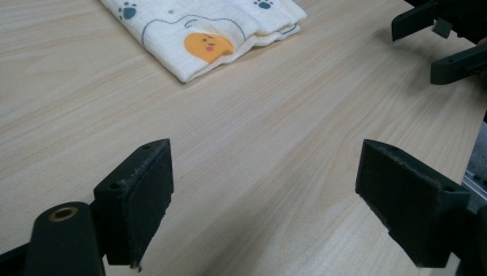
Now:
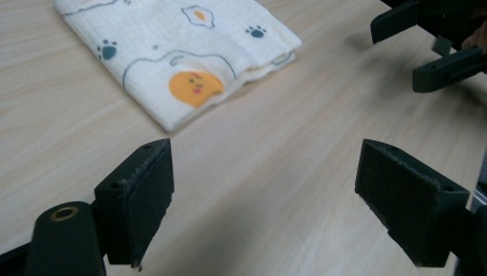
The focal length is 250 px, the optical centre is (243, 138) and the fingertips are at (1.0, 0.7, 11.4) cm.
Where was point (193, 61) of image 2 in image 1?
[206, 24]
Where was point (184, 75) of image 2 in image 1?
[198, 35]
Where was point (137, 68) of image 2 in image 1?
[155, 26]
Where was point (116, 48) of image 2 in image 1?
[136, 9]
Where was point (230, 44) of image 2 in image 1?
[239, 10]
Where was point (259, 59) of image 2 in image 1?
[266, 25]
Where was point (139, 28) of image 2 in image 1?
out of view
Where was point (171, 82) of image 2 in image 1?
[186, 40]
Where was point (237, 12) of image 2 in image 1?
out of view
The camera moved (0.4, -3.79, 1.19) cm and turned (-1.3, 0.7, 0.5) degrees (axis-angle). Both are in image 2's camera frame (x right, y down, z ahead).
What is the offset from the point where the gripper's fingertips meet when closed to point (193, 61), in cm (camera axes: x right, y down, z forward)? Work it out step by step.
Match in image 1: (206, 24)
Lens distortion: small
Corrected for the turn = (206, 24) rotated by (1.3, -0.7, -0.5) degrees = (201, 17)
Parallax in y = 17 - 61 = -44 px
Pixels from centre = 17 - 138 = -121 px
Depth = (focal length · move down - pixels from centre · move ahead) / parallax = (250 · (-3.79) - (-121) · 1.19) / (-44) = (-947.5 - (-143.99)) / (-44) = -803.51 / (-44) = 18.3 cm
Right of the camera = (x - centre x) · depth / focal length = (193 - 243) · 18.3 / 250 = -3.7 cm
Down from the camera = (y - centre y) · depth / focal length = (61 - 138) · 18.3 / 250 = -5.6 cm
Offset = (right, down, depth) - fingertips = (-3.7, -5.6, 18.3) - (1.0, 0.7, 11.4) = (-4.7, -6.3, 6.9) cm
Between the fingers? no
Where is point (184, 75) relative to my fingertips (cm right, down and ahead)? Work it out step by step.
Match in image 1: (198, 35)
Lens distortion: small
Corrected for the turn = (198, 35) rotated by (1.3, -0.7, -0.5) degrees = (193, 28)
Parallax in y = 28 - 75 = -47 px
Pixels from centre = 28 - 138 = -110 px
Depth = (focal length · move down - pixels from centre · move ahead) / parallax = (250 · (-3.79) - (-110) · 1.19) / (-47) = (-947.5 - (-130.9)) / (-47) = -816.6 / (-47) = 17.4 cm
Right of the camera = (x - centre x) · depth / focal length = (184 - 243) · 17.4 / 250 = -4.1 cm
Down from the camera = (y - centre y) · depth / focal length = (75 - 138) · 17.4 / 250 = -4.4 cm
Offset = (right, down, depth) - fingertips = (-4.1, -4.4, 17.4) - (1.0, 0.7, 11.4) = (-5.1, -5.1, 6.0) cm
Between the fingers? no
